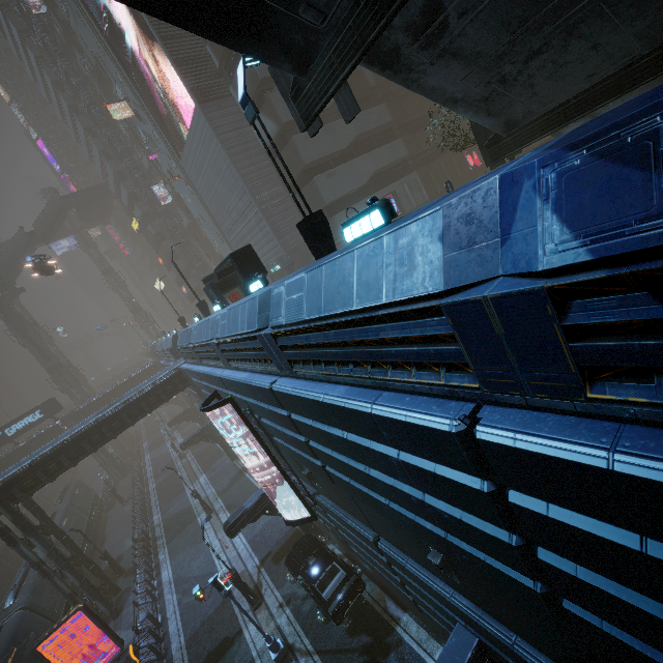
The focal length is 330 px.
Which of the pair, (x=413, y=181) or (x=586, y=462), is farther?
(x=413, y=181)

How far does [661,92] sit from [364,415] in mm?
4642

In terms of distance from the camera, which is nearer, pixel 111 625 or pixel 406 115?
pixel 111 625

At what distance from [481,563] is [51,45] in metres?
58.8

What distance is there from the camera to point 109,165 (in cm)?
4419

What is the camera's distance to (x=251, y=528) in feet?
76.8

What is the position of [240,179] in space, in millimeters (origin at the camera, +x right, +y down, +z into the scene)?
(-6866, -11495, 25109)

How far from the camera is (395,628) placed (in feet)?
43.7

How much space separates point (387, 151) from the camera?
2777cm

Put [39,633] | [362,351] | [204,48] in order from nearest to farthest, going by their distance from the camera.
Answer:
1. [362,351]
2. [39,633]
3. [204,48]

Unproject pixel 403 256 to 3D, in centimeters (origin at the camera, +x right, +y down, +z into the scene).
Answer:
(87, -90, 398)

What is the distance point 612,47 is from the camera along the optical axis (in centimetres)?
741

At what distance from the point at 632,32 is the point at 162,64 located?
150ft

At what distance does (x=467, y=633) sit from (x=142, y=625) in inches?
843

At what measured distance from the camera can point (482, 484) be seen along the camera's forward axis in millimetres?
4066

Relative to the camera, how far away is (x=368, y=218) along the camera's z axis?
5738mm

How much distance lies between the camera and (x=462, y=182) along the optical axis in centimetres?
3341

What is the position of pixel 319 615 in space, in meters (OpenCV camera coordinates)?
(-0.51, 12.14, 14.15)

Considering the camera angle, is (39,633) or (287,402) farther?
(39,633)

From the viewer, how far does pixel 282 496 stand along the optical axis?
59.1 ft

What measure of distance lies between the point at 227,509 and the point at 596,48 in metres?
32.2

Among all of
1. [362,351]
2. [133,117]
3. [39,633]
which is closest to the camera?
[362,351]

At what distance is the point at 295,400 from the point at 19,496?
23387mm
